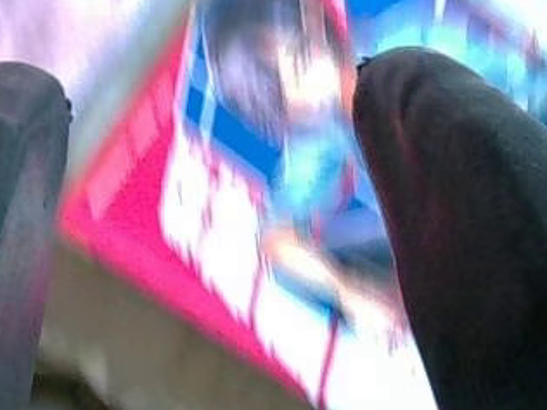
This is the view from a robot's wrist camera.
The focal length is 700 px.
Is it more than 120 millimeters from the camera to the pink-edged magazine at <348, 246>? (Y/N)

Y

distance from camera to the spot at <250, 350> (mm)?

It's roughly 239 millimeters from the lens.

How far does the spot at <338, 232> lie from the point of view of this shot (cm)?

Estimated at 23.6 centimeters.

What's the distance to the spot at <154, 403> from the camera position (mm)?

Roughly 243 millimeters from the viewpoint.

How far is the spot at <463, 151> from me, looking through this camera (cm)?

Roughly 7.2 centimeters.

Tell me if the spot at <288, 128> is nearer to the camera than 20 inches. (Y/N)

Y

